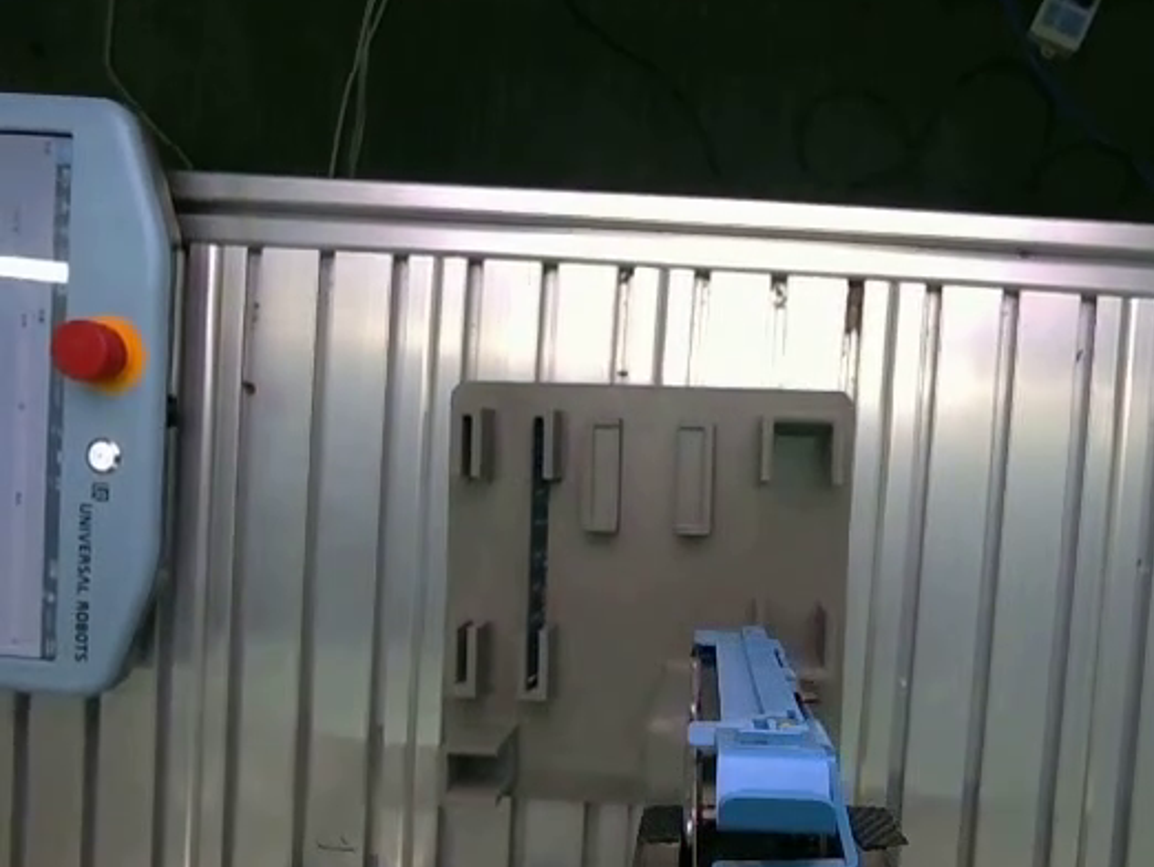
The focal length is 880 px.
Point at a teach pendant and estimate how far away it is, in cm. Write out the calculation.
Location: (69, 410)
Endpoints: (89, 98), (89, 695)
Span in pixels = 695 - 98 = 597 px
True span ≈ 29.3 cm
Depth = focal length × true span / span in pixels = 880 × 29.3 / 597 = 43.2 cm
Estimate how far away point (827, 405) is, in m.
0.446
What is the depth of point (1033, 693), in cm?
45.6
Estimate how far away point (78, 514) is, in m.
0.429
